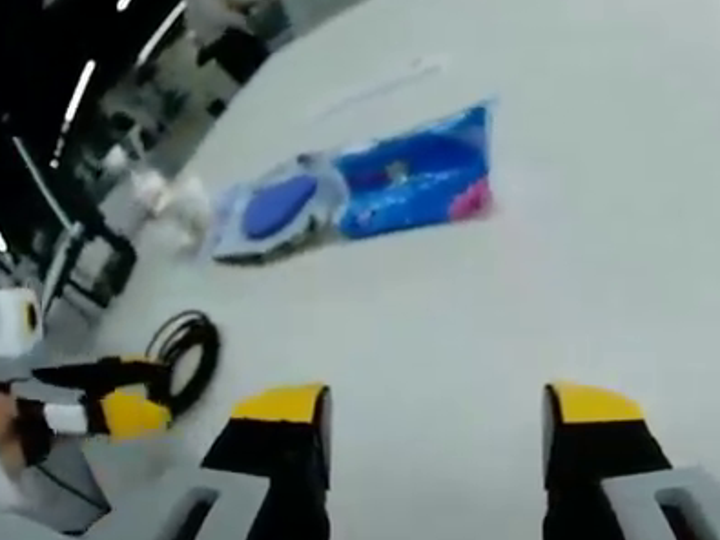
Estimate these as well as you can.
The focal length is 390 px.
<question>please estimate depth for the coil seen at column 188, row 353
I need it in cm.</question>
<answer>Roughly 36.9 centimetres.</answer>
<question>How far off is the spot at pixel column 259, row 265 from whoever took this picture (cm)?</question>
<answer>It's 36.5 centimetres away.</answer>
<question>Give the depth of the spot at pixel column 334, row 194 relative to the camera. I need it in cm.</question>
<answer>Roughly 33.1 centimetres from the viewpoint.</answer>
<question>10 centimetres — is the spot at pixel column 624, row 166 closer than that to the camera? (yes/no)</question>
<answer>no</answer>
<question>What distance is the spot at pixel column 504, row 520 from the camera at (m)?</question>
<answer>Around 0.132 metres.</answer>
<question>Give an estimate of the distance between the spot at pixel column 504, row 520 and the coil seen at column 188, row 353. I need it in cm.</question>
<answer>I'd say 33.3 centimetres.</answer>
